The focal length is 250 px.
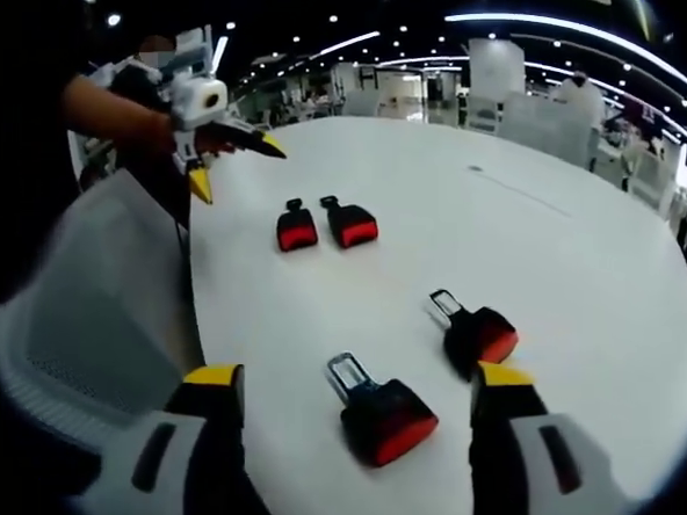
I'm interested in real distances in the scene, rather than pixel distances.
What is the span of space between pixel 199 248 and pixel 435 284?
352 millimetres

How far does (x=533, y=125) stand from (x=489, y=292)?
1.058 m

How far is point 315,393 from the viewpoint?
16.4 cm

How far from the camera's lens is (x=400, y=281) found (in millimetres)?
250

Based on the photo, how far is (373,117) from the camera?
4.448 feet

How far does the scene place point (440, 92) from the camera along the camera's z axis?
4.494m

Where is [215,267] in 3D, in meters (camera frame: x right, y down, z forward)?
(-0.176, 0.013, 0.304)

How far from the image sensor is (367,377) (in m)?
0.164

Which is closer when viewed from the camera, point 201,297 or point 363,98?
point 201,297

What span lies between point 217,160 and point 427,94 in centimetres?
574.0

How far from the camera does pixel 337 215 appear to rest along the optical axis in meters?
0.318

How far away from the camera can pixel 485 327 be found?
0.154 metres

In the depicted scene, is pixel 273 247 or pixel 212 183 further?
pixel 212 183

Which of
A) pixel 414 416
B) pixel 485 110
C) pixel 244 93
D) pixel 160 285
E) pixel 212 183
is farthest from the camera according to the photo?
pixel 244 93

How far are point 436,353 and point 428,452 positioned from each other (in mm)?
83

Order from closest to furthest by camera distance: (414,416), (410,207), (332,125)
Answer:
(414,416), (410,207), (332,125)

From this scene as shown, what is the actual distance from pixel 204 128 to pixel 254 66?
6.336 m

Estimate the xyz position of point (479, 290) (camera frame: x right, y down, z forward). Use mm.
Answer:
(140, 34, 223)

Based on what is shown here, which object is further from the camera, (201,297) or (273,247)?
(273,247)

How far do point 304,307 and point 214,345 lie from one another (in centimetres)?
10.0

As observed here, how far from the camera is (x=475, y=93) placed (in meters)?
3.429

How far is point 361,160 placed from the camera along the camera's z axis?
0.602 m

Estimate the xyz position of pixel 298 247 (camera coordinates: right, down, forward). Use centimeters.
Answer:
(-5.8, -1.3, 31.4)
